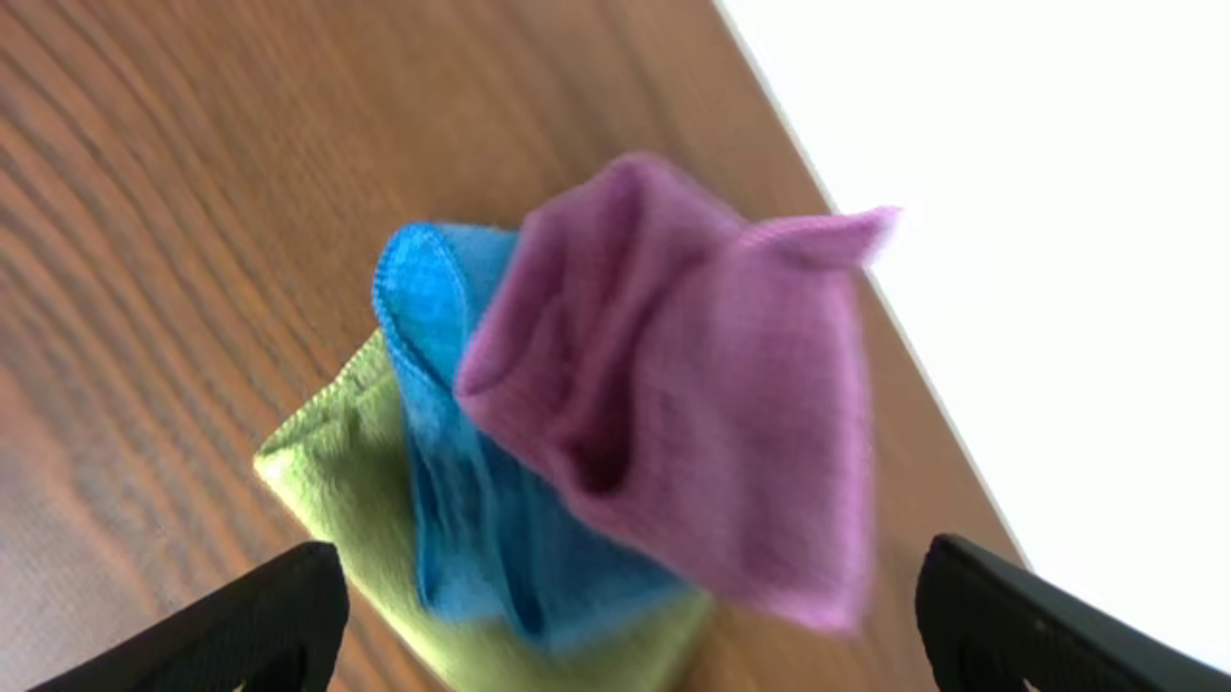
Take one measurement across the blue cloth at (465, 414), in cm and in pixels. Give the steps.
Actual size ≈ 12.9 cm
Opposite edges: (387, 249), (577, 646)
Size in the image = √((577 - 387)² + (646 - 249)²) = 440 px
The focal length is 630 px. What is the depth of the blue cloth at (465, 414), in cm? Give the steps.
Depth = focal length × actual size / size in the image = 630 × 12.9 / 440 = 18.5 cm
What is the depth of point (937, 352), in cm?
37.9
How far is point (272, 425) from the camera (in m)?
0.199
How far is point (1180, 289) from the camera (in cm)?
30.0
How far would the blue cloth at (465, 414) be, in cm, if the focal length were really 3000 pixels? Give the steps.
Depth = focal length × actual size / size in the image = 3000 × 12.9 / 440 = 88.0 cm
